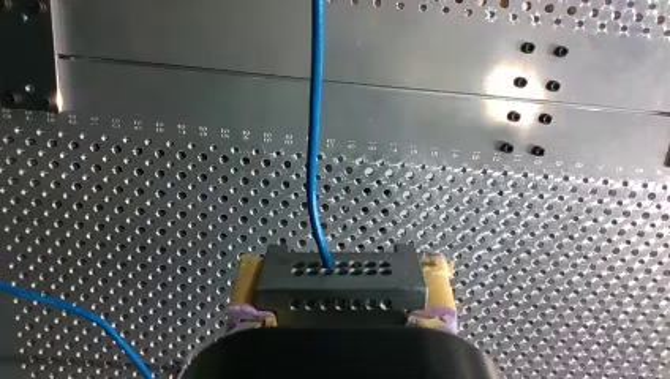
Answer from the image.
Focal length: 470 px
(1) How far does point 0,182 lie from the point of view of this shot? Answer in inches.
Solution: 18 in
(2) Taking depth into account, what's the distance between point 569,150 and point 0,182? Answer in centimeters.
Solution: 54 cm
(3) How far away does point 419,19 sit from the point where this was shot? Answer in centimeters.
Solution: 42 cm
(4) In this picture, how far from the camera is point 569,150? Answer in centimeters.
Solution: 45 cm
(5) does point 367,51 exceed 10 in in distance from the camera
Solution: Yes
